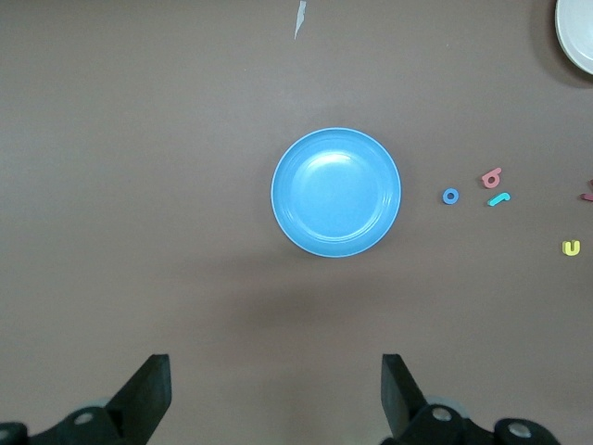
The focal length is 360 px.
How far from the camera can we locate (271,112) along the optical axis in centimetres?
55.2

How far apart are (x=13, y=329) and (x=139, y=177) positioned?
348mm

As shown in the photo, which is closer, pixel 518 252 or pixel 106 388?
pixel 518 252

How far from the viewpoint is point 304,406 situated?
24.76 inches

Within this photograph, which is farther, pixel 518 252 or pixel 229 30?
pixel 518 252

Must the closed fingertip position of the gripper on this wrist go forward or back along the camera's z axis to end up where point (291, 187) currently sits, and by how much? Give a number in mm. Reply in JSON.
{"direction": "forward", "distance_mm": 397}

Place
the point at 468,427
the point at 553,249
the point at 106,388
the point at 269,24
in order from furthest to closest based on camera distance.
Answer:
the point at 106,388 → the point at 553,249 → the point at 269,24 → the point at 468,427

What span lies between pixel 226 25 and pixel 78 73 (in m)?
0.238

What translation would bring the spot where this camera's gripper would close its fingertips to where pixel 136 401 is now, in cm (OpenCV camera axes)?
(-4.4, -0.4, -4.6)

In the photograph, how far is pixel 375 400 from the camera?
0.626 meters

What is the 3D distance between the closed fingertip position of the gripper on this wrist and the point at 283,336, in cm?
46.2

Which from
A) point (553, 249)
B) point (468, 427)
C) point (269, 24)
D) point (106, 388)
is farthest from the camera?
point (106, 388)

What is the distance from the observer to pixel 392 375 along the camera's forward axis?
0.131 meters

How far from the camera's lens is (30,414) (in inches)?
24.95

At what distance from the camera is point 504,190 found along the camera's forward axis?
22.42 inches

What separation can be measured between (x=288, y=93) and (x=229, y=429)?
0.584m

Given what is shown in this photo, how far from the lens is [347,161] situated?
557mm

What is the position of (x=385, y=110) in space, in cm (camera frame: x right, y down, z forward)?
(13.3, -17.8, 55.1)

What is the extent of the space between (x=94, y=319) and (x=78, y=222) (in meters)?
0.166

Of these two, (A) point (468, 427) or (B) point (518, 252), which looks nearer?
(A) point (468, 427)

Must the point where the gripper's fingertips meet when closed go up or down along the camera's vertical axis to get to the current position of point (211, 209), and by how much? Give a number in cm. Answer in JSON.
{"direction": "up", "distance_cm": 8.9}

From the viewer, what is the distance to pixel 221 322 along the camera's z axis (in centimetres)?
60.5

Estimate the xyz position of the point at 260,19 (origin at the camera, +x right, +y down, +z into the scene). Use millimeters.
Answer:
(-57, -308, 529)

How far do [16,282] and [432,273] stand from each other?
69.3cm

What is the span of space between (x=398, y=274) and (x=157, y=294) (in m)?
0.402

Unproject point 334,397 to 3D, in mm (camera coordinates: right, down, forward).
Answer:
(61, 299, 626)

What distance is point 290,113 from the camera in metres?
0.552
